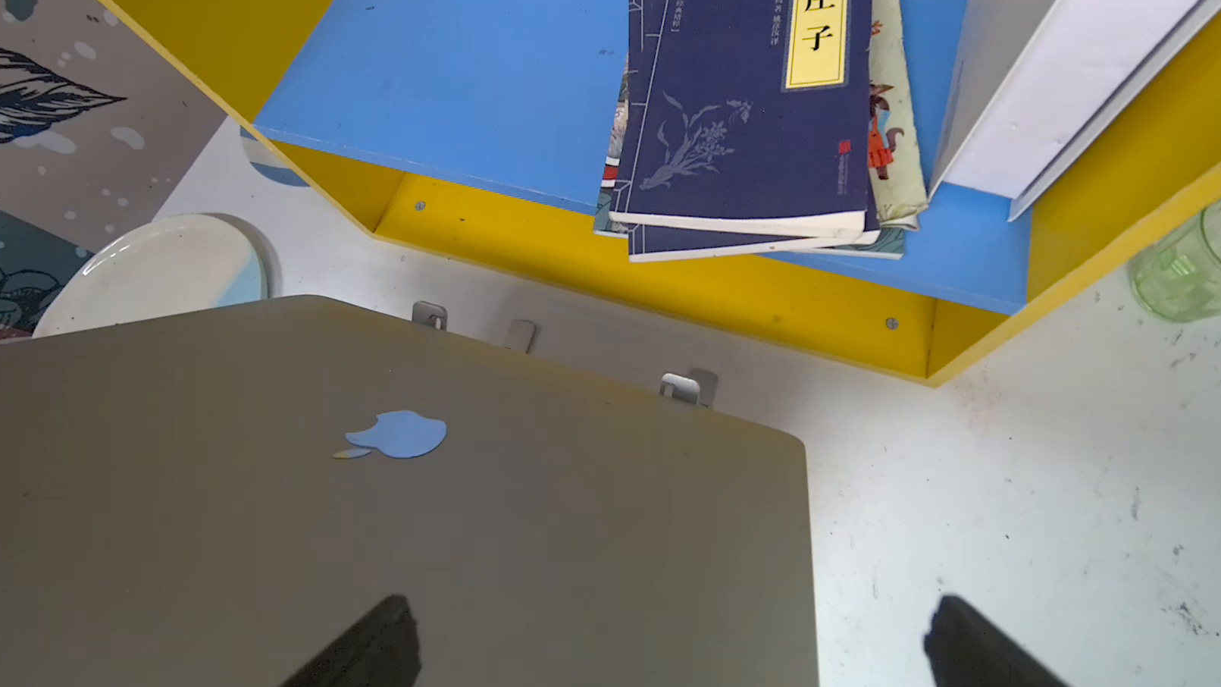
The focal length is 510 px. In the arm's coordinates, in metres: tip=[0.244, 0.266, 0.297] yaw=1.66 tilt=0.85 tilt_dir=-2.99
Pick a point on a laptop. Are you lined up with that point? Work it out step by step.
Laptop: pixel (216, 475)
Going straight down, the gripper lands at: (687, 598)
Gap right in the image ≈ -0.146 m
Gap up in the image ≈ 0.030 m
Image right, in the arm's axes = (cos(yaw), sin(yaw)) = (cos(1.66), sin(1.66)) = (-0.089, 0.996)
Image up, in the arm's axes = (-sin(yaw), cos(yaw)) = (-0.996, -0.089)
Move = gap right * image right + gap up * image up = -0.146 * (-0.089, 0.996) + 0.030 * (-0.996, -0.089) = (-0.017, -0.148) m
Goal = tip + move = (0.244, 0.266) + (-0.017, -0.148) = (0.227, 0.118) m
Distance to move = sqrt((-0.017)^2 + (-0.148)^2) = 0.149 m
Lined up (within 0.02 m)? 0.149 >= 0.02, so no
